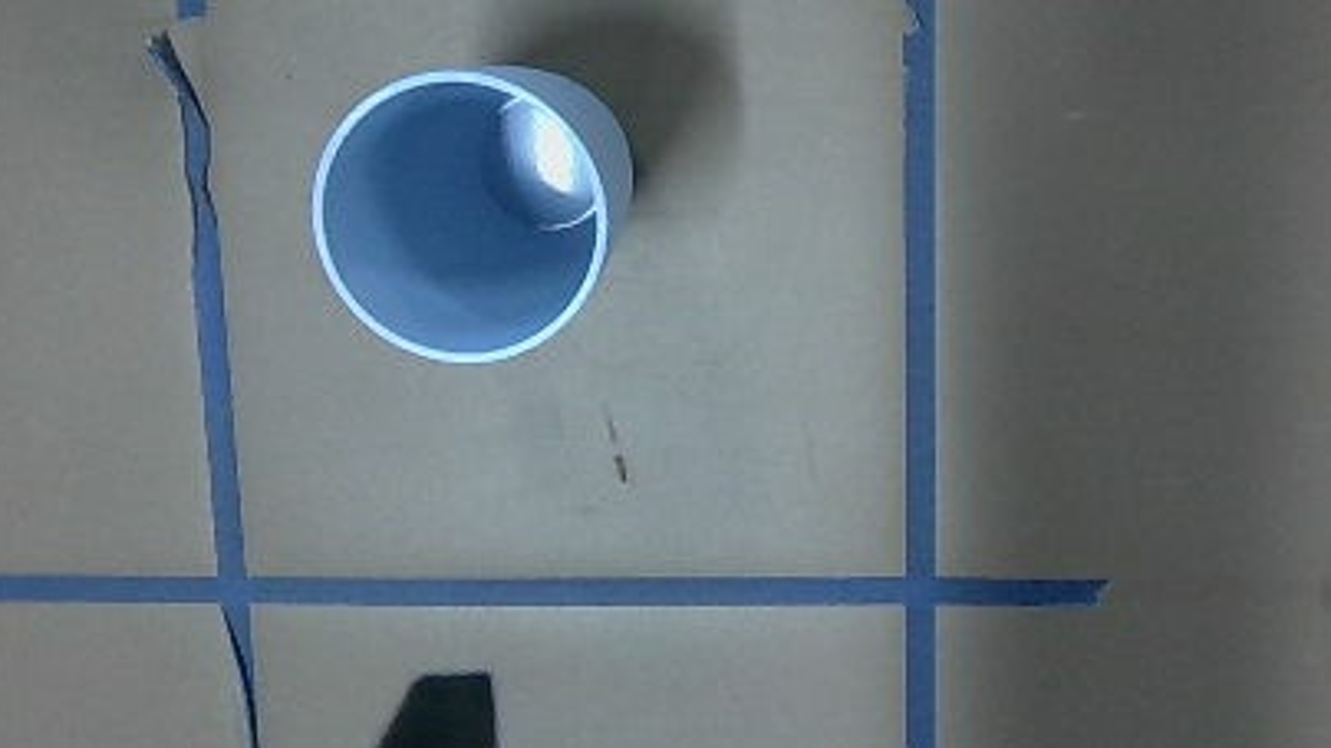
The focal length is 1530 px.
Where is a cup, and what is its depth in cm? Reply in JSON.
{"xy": [476, 189], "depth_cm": 49.9}
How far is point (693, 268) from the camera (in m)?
0.51
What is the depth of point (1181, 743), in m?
0.53
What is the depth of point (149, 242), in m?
0.52
